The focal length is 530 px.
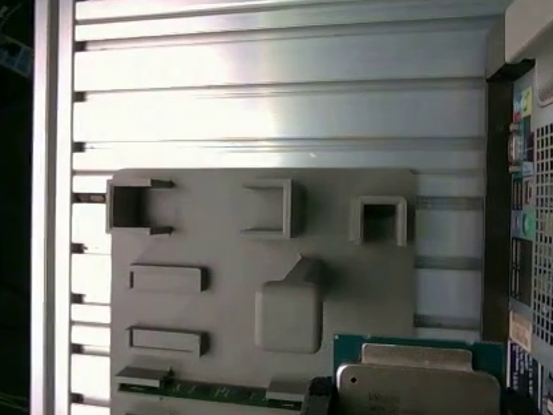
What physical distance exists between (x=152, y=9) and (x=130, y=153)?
109 mm

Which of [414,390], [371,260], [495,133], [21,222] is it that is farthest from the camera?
[21,222]

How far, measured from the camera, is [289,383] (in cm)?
36.2

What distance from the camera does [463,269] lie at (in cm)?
35.5

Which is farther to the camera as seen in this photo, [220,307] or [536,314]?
[220,307]

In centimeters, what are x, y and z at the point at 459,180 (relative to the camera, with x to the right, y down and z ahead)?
(11.7, -1.8, 35.5)

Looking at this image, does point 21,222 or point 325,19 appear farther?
point 21,222

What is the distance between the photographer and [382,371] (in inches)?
6.14

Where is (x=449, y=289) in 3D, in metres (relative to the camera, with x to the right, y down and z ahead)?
(0.112, 0.053, 0.357)

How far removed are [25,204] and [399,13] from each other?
1138 mm

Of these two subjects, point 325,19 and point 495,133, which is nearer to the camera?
point 495,133

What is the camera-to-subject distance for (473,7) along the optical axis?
35.3cm

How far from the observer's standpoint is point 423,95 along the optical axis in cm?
35.7

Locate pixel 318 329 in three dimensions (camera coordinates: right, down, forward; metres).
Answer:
(0.017, 0.052, 0.230)

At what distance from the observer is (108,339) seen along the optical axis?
39.3cm

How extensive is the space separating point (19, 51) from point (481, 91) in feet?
4.03

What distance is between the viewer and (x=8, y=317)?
125.0 centimetres

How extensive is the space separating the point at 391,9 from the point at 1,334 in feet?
4.13

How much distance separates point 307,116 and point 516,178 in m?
0.14

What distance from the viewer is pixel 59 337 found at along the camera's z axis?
0.40 metres

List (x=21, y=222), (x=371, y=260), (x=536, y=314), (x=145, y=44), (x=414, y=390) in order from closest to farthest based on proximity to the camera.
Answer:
(x=414, y=390)
(x=536, y=314)
(x=371, y=260)
(x=145, y=44)
(x=21, y=222)

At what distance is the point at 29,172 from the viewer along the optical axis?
124.8 centimetres

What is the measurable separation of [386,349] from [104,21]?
0.34 meters
